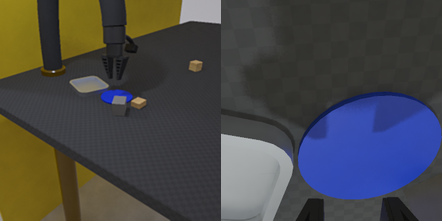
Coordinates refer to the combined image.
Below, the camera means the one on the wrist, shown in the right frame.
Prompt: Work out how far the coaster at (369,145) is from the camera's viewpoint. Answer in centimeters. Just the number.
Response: 14.2

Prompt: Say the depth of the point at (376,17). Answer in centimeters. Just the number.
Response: 10.1

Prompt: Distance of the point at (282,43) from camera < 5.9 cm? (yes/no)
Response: no

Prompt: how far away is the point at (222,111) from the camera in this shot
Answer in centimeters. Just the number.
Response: 11.8

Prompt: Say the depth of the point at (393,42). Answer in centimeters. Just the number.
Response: 10.9

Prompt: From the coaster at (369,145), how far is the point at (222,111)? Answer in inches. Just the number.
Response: 3.3

